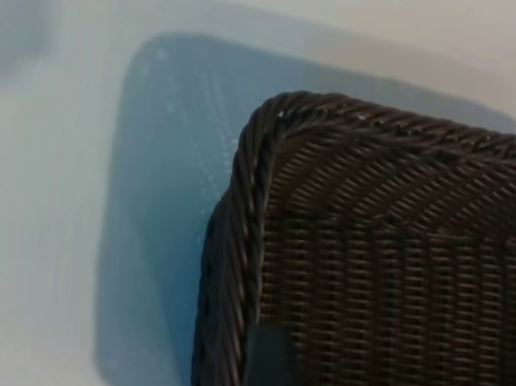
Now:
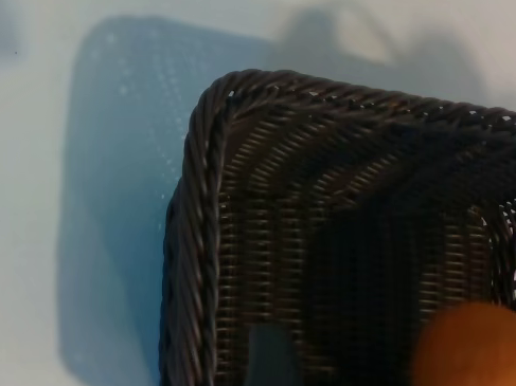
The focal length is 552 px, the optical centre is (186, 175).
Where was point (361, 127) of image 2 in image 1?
[408, 153]
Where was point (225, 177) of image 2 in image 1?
[269, 195]
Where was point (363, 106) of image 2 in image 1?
[411, 132]
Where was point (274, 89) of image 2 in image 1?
[324, 111]
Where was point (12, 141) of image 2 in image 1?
[61, 149]
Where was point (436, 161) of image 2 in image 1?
[479, 190]
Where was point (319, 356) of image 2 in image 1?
[351, 381]
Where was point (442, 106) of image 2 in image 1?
[489, 136]
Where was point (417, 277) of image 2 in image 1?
[454, 307]
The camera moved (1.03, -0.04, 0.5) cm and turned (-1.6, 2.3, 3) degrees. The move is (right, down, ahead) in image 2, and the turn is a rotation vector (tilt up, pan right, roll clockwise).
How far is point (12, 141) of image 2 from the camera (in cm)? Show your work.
Same point in image 1: (61, 149)
Lens distortion: small
Corrected for the turn = (61, 149) rotated by (1.6, -2.3, -3) degrees = (36, 140)
Disparity in x = 36 − 12 = 24 px
Pixels from centre = 36 − 186 = -150 px
Depth = (focal length × move right − pixels from centre × move ahead) / disparity = (552 × 1.03 − (-150) × 0.5) / 24 = (568.56 − (-75)) / 24 = 643.56 / 24 = 26.8 cm
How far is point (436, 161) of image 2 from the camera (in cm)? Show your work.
Same point in image 1: (479, 190)
Lens distortion: small
Corrected for the turn = (479, 190) rotated by (1.6, -2.3, -3) degrees = (451, 160)
Disparity in x = 451 − 436 = 15 px
Pixels from centre = 451 − 186 = 265 px
Depth = (focal length × move right − pixels from centre × move ahead) / disparity = (552 × 1.03 − 265 × 0.5) / 15 = (568.56 − 132.5) / 15 = 436.06 / 15 = 29.1 cm
